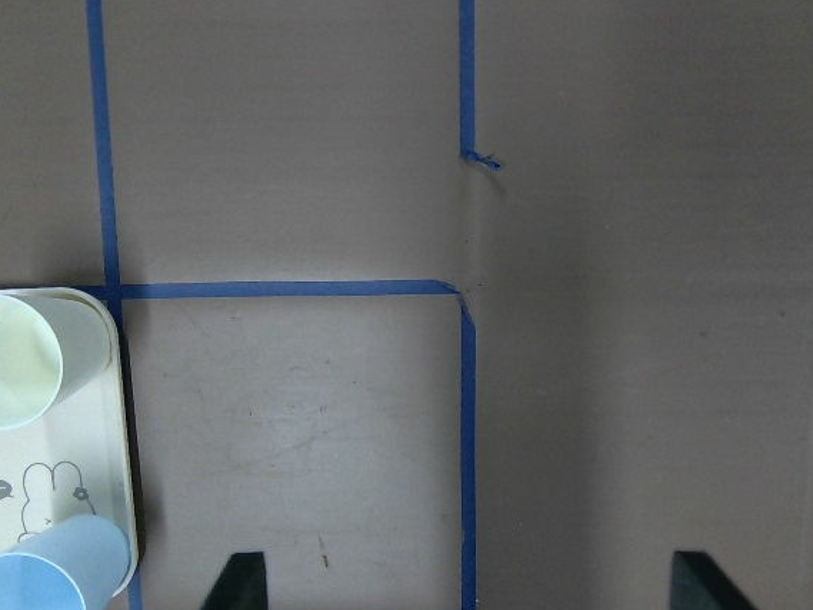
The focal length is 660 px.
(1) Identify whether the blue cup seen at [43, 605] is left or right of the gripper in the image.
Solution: left
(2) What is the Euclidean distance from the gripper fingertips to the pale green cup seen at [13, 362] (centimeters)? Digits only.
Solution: 41.9
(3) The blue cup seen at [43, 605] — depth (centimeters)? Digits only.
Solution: 43.8
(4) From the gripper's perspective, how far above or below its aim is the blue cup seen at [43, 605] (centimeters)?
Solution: down: 15.7
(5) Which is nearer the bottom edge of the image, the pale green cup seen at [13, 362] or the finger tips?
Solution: the finger tips
